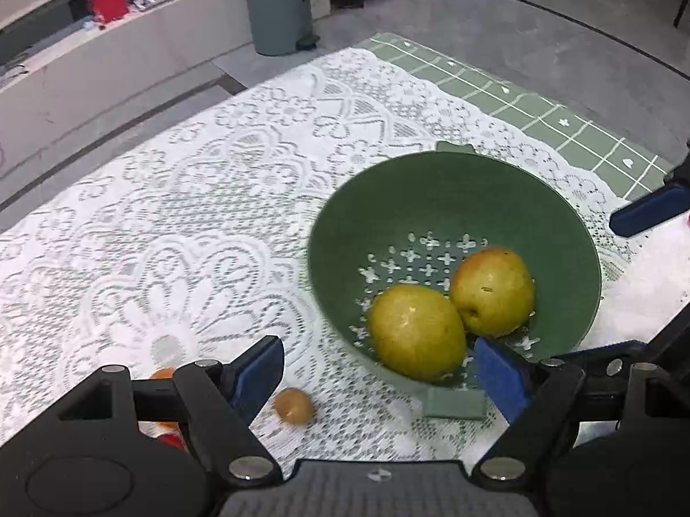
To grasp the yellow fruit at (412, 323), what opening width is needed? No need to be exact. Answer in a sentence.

The yellow fruit at (412, 323) is roughly 0.06 meters across.

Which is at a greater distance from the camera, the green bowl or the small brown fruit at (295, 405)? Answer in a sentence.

From the camera's viewpoint, the farther of the green bowl and the small brown fruit at (295, 405) is the green bowl.

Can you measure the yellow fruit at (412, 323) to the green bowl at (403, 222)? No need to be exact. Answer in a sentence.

distance from the yellow fruit at (412, 323) to the green bowl at (403, 222) is roughly 0.12 meters

